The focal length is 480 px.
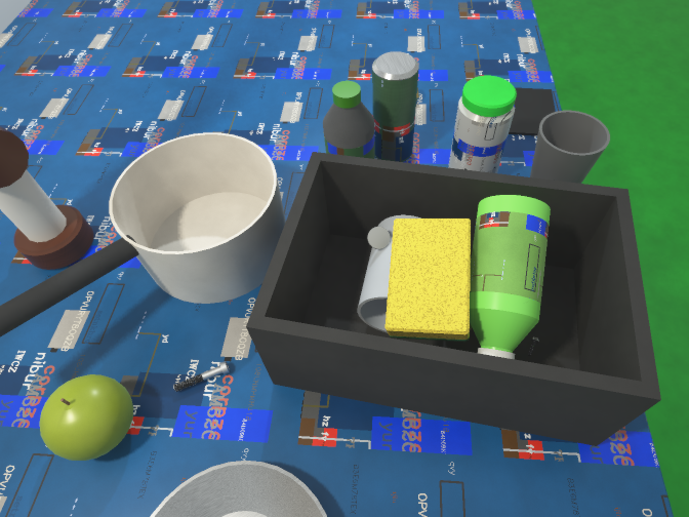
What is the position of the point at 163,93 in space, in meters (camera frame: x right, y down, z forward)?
(-0.280, -0.256, 0.756)

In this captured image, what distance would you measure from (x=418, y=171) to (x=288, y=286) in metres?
0.165

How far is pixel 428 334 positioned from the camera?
38.1 centimetres

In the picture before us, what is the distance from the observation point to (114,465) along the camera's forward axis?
1.432 feet

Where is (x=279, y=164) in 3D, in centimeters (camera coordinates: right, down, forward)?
(-8.7, -12.6, 65.0)

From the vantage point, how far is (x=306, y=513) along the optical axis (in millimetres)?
388

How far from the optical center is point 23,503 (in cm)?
42.3

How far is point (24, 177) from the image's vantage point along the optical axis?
496 mm

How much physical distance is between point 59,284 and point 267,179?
237 millimetres

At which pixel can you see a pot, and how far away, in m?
(165, 215), 0.596 m

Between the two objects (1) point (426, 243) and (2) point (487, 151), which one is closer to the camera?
(1) point (426, 243)

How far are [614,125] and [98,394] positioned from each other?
1789 mm

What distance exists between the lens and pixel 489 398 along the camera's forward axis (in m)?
0.384

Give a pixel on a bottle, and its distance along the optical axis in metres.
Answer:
(507, 271), 0.384 metres

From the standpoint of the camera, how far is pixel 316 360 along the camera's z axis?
398 mm

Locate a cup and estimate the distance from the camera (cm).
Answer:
(570, 138), 55.8 cm

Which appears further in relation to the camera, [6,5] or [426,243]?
[6,5]

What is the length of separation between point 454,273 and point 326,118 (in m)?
0.250

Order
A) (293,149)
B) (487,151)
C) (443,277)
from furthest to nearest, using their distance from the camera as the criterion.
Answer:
(293,149), (487,151), (443,277)

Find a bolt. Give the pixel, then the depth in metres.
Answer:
(203, 376), 0.470 metres

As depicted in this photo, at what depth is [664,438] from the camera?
3.445ft
